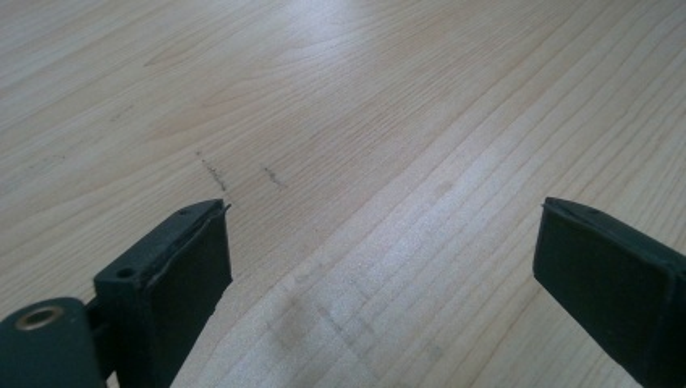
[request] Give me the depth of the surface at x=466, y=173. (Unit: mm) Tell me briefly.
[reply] The estimated depth of the surface at x=466, y=173 from the camera is 161 mm.
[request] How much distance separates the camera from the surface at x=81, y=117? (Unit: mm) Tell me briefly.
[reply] In this image, the depth of the surface at x=81, y=117 is roughly 193 mm.
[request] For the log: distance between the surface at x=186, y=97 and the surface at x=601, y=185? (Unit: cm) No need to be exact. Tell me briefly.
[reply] The Euclidean distance from the surface at x=186, y=97 to the surface at x=601, y=185 measures 21 cm.
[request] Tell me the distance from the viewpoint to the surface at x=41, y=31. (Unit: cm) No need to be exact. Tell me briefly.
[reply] The camera is separated from the surface at x=41, y=31 by 23 cm.
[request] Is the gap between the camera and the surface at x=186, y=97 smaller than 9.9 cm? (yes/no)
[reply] No.
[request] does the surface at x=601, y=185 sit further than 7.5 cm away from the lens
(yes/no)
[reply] Yes.
